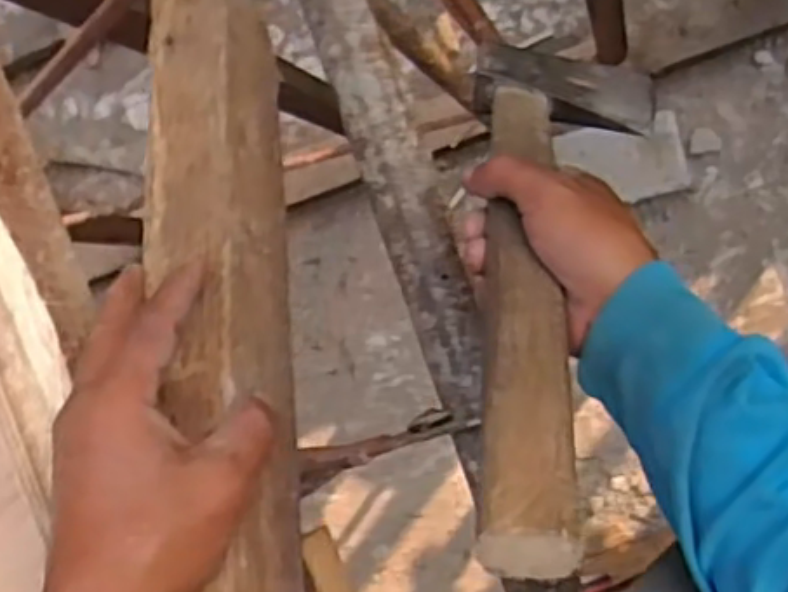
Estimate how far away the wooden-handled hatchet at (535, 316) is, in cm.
47.8
